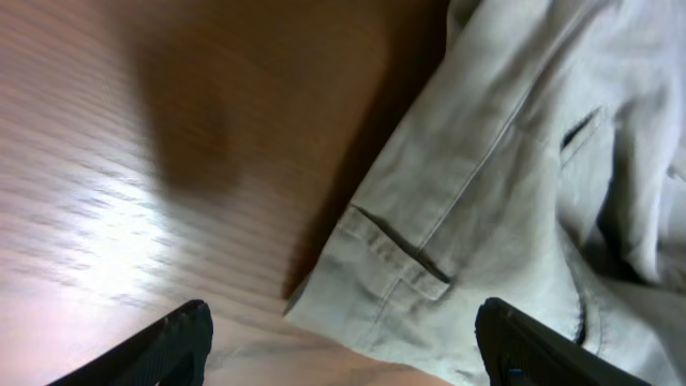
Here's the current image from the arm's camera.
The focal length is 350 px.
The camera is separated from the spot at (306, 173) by 0.156 meters.
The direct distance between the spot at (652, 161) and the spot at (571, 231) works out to 0.063 meters.
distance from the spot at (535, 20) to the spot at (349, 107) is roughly 0.102 meters
